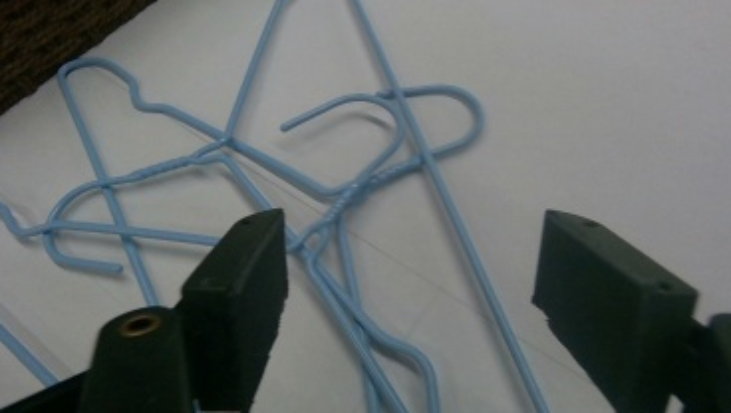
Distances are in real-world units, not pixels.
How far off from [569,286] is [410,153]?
0.502 ft

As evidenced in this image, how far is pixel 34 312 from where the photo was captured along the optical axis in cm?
20.7

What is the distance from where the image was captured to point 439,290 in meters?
0.19

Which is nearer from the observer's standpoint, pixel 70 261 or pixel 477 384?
pixel 477 384

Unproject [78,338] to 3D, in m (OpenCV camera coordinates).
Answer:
(-0.132, 0.061, 0.198)

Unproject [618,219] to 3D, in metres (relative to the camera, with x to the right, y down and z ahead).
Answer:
(0.120, 0.006, 0.201)

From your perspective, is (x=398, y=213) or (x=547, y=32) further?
(x=547, y=32)

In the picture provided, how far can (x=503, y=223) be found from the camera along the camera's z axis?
20.6cm

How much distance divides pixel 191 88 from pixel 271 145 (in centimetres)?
7.4

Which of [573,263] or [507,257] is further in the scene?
[507,257]

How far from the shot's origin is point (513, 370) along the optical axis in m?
0.17

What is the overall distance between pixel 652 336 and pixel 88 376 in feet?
0.28

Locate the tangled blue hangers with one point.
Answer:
(350,197)

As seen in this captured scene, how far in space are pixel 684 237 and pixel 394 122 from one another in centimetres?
15.2

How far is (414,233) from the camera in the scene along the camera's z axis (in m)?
0.21

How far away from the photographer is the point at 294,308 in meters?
0.20

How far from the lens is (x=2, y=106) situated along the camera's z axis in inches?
10.76

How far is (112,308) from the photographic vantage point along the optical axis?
8.04 inches
